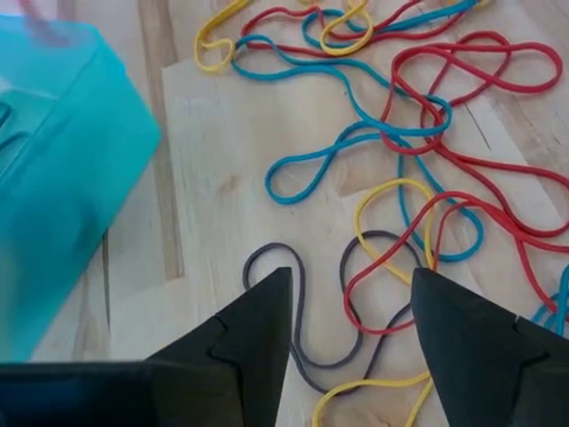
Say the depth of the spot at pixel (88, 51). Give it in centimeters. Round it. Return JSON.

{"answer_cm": 21}

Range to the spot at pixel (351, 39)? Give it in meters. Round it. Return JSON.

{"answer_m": 0.23}

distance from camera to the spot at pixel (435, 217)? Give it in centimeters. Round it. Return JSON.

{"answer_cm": 17}

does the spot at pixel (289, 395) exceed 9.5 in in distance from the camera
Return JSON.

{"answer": false}

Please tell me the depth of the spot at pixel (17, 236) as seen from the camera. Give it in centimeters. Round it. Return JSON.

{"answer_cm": 18}

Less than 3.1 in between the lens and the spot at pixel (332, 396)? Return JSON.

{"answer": false}

